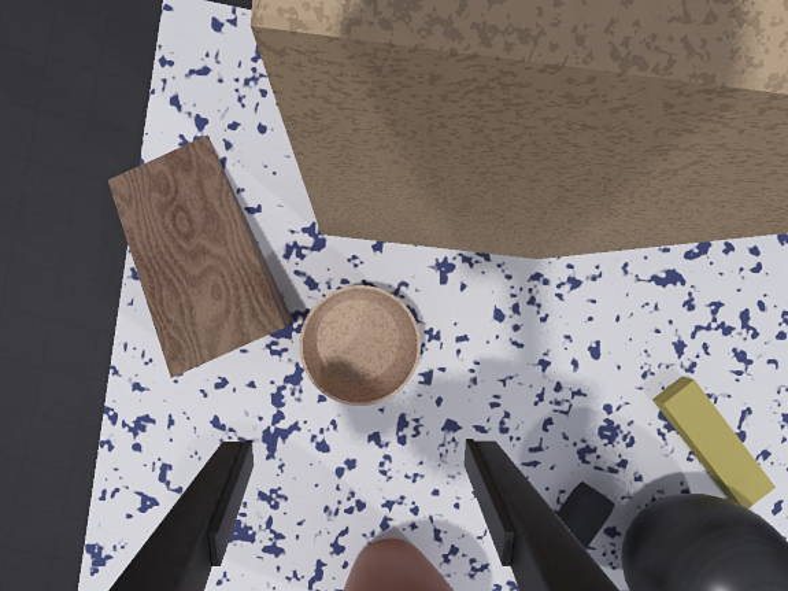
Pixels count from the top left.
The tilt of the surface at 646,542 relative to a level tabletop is 88 deg.
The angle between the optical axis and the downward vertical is 7 deg.
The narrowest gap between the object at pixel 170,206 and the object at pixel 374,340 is 7 mm.
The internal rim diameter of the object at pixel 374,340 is 55 mm.
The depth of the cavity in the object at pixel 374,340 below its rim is 23 mm.
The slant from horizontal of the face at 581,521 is 1 deg.
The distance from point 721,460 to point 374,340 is 194 mm.
